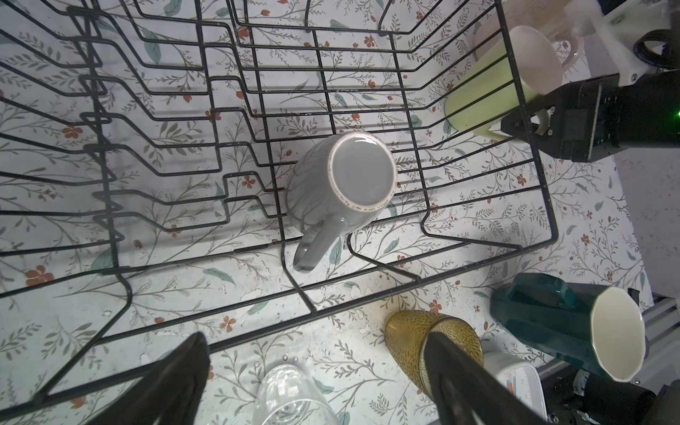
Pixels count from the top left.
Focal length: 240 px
Input: If the grey mug at pixel <343, 180> started tipping sideways toward the yellow-green mug at pixel <539, 64>, which side of the grey mug at pixel <343, 180>, right or left as the camera sees it, would need a brace?
Output: right
Input: After a quarter turn clockwise of the image, which of the grey mug at pixel <343, 180> or the yellow-green mug at pixel <539, 64> lies closer to the right edge?
Output: the yellow-green mug
Input: If you stood in front of the camera looking at it, would the yellow-green mug at pixel <539, 64> be on your left?
Output: yes
Input: If you slide a sheet of paper down over the printed photo from its top edge, which of the grey mug at pixel <343, 180> or the yellow-green mug at pixel <539, 64> gets hidden first?
Output: the yellow-green mug
